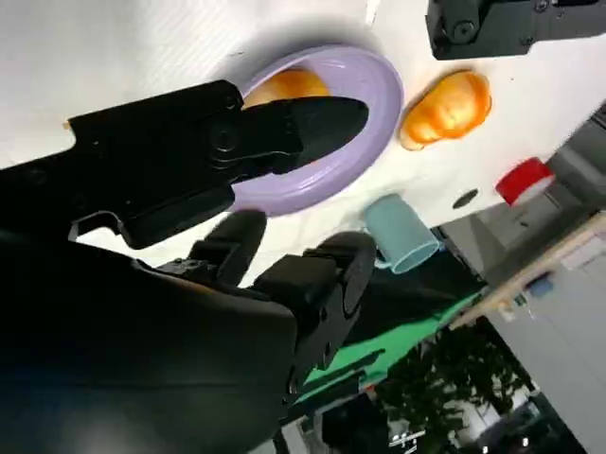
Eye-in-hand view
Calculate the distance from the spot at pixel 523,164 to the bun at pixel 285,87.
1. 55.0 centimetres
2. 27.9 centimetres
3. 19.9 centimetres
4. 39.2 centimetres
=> 1. 55.0 centimetres
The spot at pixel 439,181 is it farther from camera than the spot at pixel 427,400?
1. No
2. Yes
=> 1. No
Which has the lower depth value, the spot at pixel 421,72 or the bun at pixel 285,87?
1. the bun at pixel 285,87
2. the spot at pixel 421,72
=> 1. the bun at pixel 285,87
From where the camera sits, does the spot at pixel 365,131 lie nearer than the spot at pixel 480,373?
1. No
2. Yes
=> 2. Yes
